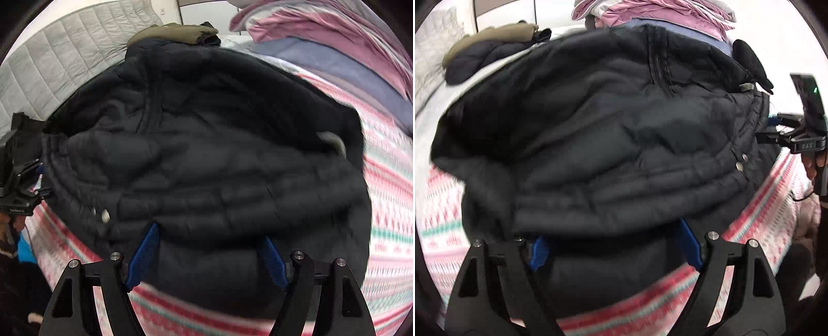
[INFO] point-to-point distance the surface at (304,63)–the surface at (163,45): 28.9 in
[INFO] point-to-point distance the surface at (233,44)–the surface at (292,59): 17.7 in
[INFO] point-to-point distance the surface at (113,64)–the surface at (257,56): 38.4 in
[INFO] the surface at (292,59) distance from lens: 15.8 in
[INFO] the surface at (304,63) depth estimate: 15.1 in
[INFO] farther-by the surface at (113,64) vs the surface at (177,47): 5.3 in
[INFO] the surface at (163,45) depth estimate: 25.2 in
